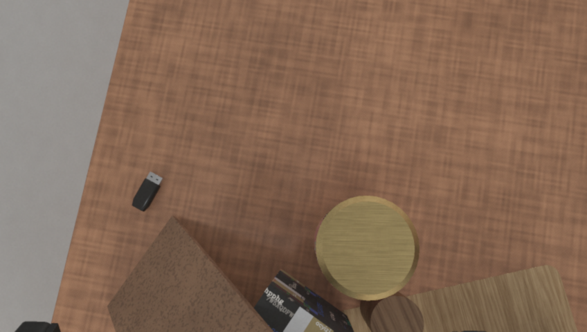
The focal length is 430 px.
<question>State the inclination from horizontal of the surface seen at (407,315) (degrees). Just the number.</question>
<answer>0</answer>
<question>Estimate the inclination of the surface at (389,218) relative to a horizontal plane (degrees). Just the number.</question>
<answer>0</answer>
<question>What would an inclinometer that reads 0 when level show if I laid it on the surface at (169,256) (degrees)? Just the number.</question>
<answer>48</answer>
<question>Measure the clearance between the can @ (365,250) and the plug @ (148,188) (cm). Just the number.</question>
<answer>14.9</answer>
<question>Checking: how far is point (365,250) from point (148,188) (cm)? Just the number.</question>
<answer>22.1</answer>
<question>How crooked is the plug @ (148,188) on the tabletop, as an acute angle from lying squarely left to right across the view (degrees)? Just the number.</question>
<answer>62</answer>
